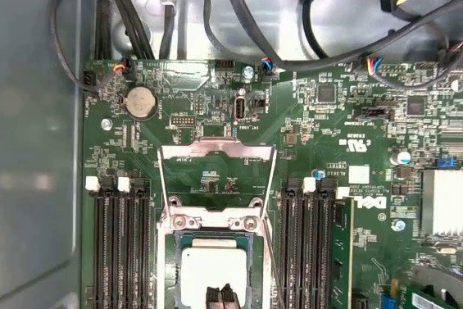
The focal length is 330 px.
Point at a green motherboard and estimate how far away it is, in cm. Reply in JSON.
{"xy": [227, 159], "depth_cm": 21.2}
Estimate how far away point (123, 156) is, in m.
0.222
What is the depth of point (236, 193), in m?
0.219
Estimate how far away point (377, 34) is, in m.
0.227
